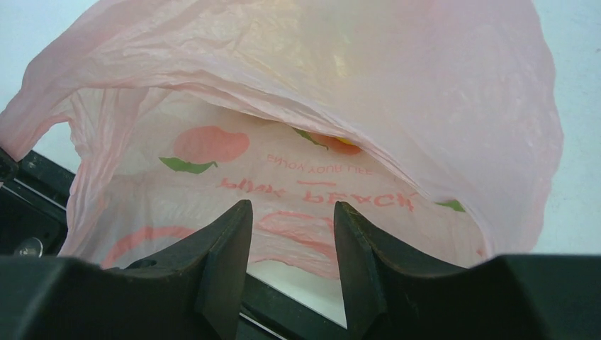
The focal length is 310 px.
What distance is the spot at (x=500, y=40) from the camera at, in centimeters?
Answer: I'd say 33.8 cm.
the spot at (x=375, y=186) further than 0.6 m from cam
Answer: nope
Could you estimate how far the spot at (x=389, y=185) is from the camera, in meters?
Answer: 0.301 m from the camera.
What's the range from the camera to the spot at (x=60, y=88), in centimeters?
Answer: 17.6 cm or so.
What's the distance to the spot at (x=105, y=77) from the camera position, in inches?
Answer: Estimated at 7.2 in.
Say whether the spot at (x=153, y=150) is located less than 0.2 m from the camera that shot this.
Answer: nope
